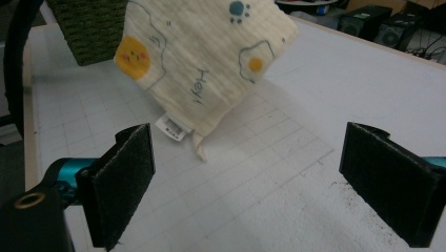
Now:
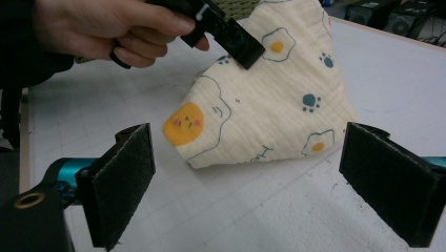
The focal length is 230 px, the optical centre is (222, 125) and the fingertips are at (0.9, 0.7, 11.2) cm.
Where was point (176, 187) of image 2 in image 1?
[179, 185]
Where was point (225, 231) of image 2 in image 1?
[226, 226]
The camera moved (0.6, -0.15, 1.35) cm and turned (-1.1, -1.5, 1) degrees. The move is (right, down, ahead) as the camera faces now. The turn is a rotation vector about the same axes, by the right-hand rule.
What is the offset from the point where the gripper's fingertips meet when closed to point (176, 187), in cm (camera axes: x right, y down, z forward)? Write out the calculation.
Same point in image 1: (179, 185)
Lens distortion: small
Corrected for the turn = (179, 185) rotated by (1.1, 1.5, -1) degrees = (186, 181)
Disparity in x = 186 - 176 = 10 px
Pixels from centre = 186 - 222 = -36 px
Depth = (focal length * move right - pixels from centre * move ahead) / disparity = (230 * 0.6 - (-36) * 1.35) / 10 = (138 - (-48.6)) / 10 = 186.6 / 10 = 18.7 cm
Right of the camera = (x - centre x) * depth / focal length = (176 - 222) * 18.7 / 230 = -3.7 cm
Down from the camera = (y - centre y) * depth / focal length = (187 - 125) * 18.7 / 230 = 5.0 cm
Offset = (right, down, depth) - fingertips = (-3.7, 5.0, 18.7) - (0.9, 0.7, 11.2) = (-4.6, 4.3, 7.5) cm
Between the fingers? no
